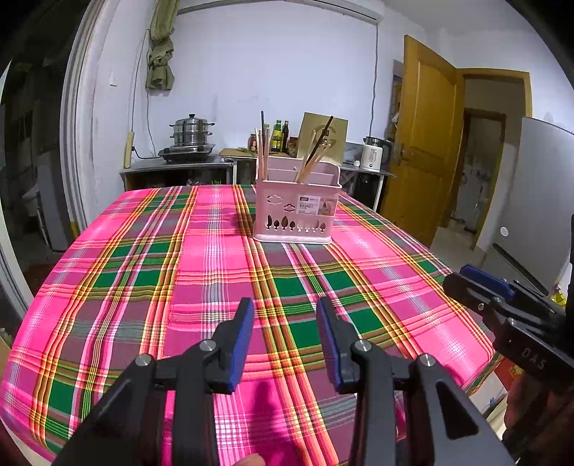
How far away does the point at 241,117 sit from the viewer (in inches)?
56.63

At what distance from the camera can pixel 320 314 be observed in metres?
0.11

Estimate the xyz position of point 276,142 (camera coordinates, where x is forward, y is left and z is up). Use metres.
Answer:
(1.546, 0.054, 0.787)

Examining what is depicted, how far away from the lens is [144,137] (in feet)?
4.01

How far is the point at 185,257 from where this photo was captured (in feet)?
1.04

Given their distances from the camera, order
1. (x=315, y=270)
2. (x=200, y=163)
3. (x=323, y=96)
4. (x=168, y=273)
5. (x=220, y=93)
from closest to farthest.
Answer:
(x=168, y=273), (x=315, y=270), (x=200, y=163), (x=220, y=93), (x=323, y=96)

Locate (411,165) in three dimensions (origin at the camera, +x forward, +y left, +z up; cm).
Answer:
(143.5, -100.4, 63.9)

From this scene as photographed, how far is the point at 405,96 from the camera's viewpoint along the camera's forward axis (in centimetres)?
114.9

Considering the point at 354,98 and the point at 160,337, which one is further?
the point at 354,98

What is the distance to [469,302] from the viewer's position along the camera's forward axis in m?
0.11

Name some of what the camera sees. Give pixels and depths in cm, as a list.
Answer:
- steel steamer pot [189, 130]: 115.6 cm
- pink plastic utensil basket [295, 212]: 36.9 cm
- plaid tablecloth [143, 286]: 24.8 cm
- counter [179, 166]: 110.4 cm

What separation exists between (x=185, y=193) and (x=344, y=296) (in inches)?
20.92

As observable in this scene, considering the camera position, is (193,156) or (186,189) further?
(193,156)

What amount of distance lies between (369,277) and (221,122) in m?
1.60

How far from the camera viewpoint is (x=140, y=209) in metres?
0.47

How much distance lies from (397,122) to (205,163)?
1.39 metres

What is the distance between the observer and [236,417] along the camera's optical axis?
0.440ft

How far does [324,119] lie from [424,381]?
1358 millimetres
